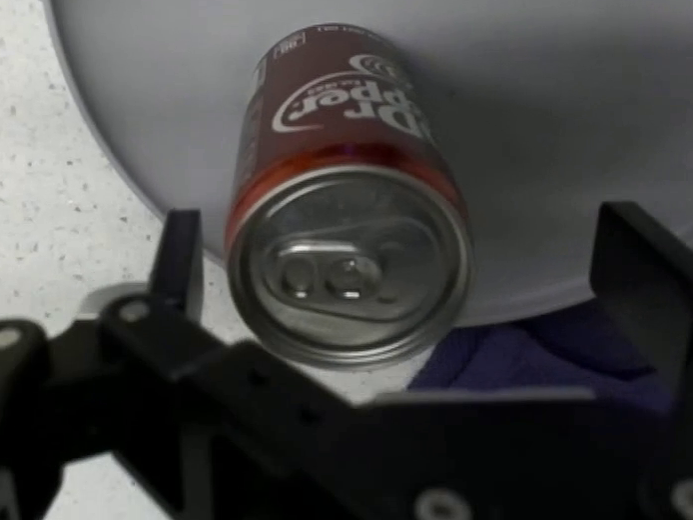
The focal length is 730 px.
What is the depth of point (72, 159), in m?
0.266
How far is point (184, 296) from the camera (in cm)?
12.3
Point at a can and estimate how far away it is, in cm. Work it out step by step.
Pixel: (346, 232)
Opposite edges: (228, 216), (451, 176)
Apparent size = sqrt((451 - 228)^2 + (216 - 176)^2) = 227 px
Actual size ≈ 4.9 cm
Distance = focal length * actual size / apparent size = 730 * 4.9 / 227 = 15.8 cm
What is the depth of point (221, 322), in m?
0.295
